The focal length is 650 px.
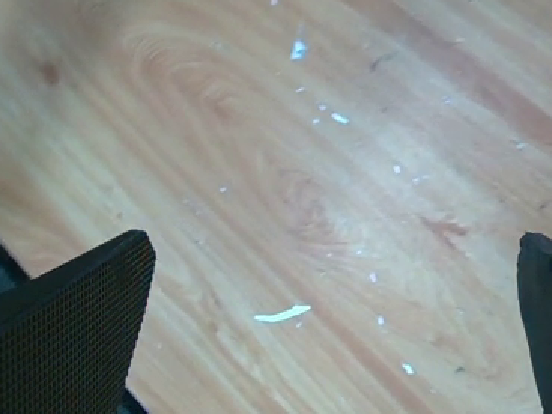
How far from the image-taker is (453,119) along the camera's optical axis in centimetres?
28.6

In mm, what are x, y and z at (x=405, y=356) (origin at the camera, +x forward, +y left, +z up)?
(312, -63, -72)

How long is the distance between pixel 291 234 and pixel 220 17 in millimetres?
121

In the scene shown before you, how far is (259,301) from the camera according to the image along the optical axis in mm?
351

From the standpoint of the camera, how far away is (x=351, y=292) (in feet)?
1.058

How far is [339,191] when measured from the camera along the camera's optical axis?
0.320 m

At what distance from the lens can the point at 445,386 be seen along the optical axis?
303mm

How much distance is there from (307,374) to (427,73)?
0.541ft

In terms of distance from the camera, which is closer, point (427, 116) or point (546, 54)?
point (546, 54)

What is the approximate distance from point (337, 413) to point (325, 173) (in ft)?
0.399

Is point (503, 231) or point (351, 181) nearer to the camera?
point (503, 231)

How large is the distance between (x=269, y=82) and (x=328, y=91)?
1.33 inches

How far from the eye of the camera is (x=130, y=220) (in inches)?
15.36

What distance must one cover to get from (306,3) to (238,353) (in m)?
0.188

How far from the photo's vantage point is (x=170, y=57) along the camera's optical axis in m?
0.363

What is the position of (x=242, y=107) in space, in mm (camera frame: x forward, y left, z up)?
(343, 17, 52)

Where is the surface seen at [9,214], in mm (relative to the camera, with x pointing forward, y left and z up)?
(440, 169, -4)

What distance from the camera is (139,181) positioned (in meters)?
0.384

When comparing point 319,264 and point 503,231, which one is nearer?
point 503,231

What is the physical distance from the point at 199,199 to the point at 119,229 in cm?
6.0

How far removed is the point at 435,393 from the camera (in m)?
0.306

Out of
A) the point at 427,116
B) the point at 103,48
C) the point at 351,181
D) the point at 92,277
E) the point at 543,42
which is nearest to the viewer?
the point at 92,277

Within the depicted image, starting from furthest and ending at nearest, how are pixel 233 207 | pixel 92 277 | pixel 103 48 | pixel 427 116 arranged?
pixel 103 48 → pixel 233 207 → pixel 427 116 → pixel 92 277
